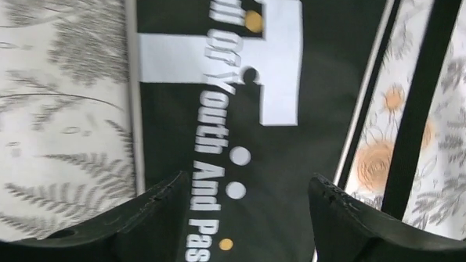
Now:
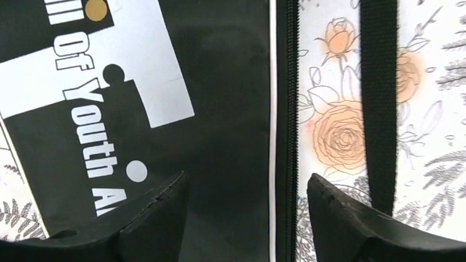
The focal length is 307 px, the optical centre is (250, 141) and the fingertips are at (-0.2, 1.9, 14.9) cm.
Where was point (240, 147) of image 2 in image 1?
[318, 156]
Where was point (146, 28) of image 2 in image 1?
[287, 51]
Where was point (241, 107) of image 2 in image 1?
[327, 127]
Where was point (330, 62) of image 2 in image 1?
[384, 113]
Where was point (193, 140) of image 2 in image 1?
[288, 143]
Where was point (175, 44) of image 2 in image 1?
[301, 69]
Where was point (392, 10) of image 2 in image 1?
[431, 90]
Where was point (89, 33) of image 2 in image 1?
[242, 38]
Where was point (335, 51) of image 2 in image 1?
[389, 106]
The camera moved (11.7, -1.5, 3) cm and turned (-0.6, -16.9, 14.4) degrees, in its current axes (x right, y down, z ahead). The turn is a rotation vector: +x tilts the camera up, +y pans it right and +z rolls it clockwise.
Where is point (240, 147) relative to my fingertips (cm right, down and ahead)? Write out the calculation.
Match in image 1: (318, 156)
Lens distortion: small
Without the rotation = (318, 156) rotated by (0.6, 16.9, -14.4) degrees = (423, 123)
Parallax in x = 423 − 240 = 183 px
Pixels from centre = 423 − 250 = 173 px
Depth = (focal length × move right − pixels from centre × move ahead) / parallax = (307 × 11.7 − 173 × 3) / 183 = (3591.9 − 519) / 183 = 3072.9 / 183 = 16.8 cm
Right of the camera = (x − centre x) × depth / focal length = (240 − 250) × 16.8 / 307 = -0.5 cm
Down from the camera = (y − centre y) × depth / focal length = (147 − 141) × 16.8 / 307 = 0.3 cm
Offset = (right, down, depth) − fingertips = (-0.5, 0.3, 16.8) − (-0.2, 1.9, 14.9) = (-0.3, -1.6, 1.9) cm
If I closed now, would that point be between the fingertips? no
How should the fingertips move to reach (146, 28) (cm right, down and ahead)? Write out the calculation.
Match in image 1: (287, 51)
Lens distortion: small
Without the rotation = (287, 51) rotated by (0.6, 16.9, -14.4) degrees = (358, 22)
Parallax in x = 358 − 146 = 212 px
Pixels from centre = 358 − 250 = 108 px
Depth = (focal length × move right − pixels from centre × move ahead) / parallax = (307 × 11.7 − 108 × 3) / 212 = (3591.9 − 324) / 212 = 3267.9 / 212 = 15.4 cm
Right of the camera = (x − centre x) × depth / focal length = (146 − 250) × 15.4 / 307 = -5.2 cm
Down from the camera = (y − centre y) × depth / focal length = (28 − 141) × 15.4 / 307 = -5.7 cm
Offset = (right, down, depth) − fingertips = (-5.2, -5.7, 15.4) − (-0.2, 1.9, 14.9) = (-5.0, -7.6, 0.5) cm
If I closed now, would that point be between the fingertips? no
